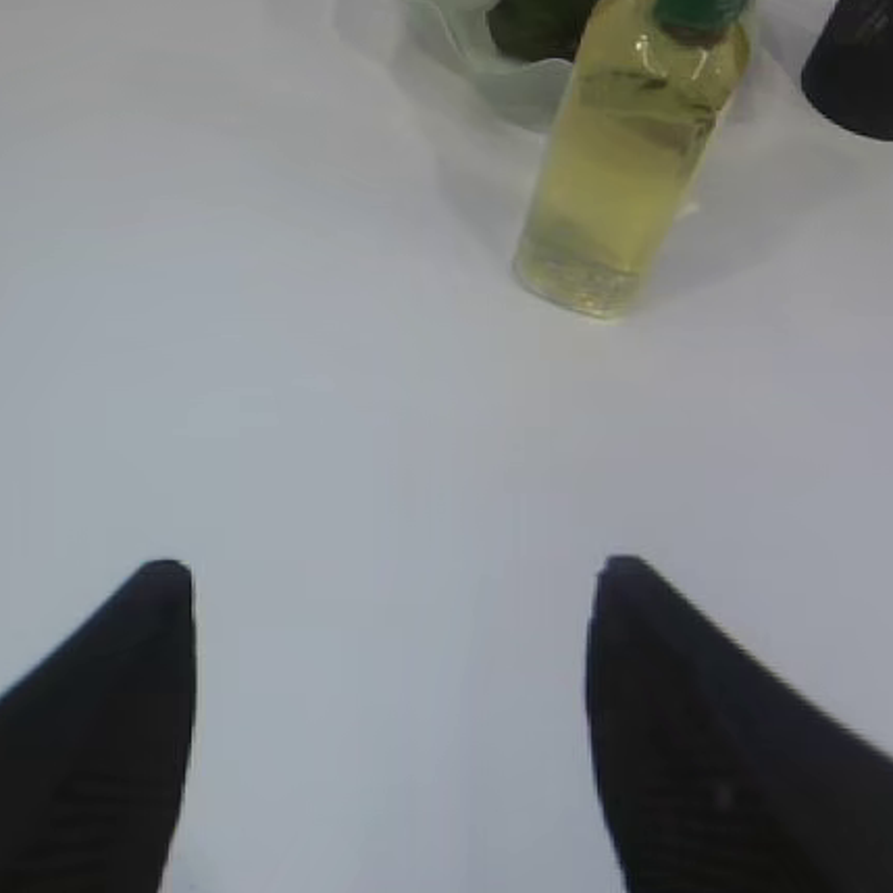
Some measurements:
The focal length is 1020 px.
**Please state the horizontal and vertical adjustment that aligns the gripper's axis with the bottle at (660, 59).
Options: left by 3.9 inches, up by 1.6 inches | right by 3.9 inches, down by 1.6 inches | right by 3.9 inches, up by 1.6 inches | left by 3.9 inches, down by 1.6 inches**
right by 3.9 inches, up by 1.6 inches

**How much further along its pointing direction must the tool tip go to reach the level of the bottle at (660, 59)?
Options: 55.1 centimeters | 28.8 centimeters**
28.8 centimeters

